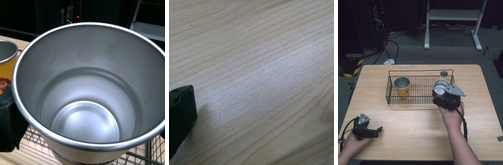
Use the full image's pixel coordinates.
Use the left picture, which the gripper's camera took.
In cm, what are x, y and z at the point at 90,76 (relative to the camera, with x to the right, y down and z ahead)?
(0.6, -0.5, 11.8)

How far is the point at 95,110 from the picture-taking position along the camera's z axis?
127mm

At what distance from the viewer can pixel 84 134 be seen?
0.110 metres

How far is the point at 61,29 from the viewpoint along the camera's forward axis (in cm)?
8.7

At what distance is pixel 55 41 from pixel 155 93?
0.064 m

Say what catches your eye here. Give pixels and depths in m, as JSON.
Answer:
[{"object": "steel cup", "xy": [95, 93], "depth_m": 0.126}]

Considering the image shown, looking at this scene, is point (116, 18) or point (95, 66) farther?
point (116, 18)

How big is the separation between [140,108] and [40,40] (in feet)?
0.236

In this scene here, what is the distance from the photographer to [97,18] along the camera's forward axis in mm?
1610

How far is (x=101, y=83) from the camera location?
120mm

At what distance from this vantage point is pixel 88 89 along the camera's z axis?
0.410 ft

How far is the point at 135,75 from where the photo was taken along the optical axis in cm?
9.5

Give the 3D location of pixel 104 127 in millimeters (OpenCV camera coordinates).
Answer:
(17, 35, 115)

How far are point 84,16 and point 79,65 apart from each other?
1821mm

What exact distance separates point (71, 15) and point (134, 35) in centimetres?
189.5

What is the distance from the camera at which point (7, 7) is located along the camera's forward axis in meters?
1.244

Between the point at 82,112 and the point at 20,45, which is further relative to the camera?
the point at 20,45

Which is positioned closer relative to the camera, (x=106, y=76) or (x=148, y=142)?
(x=106, y=76)
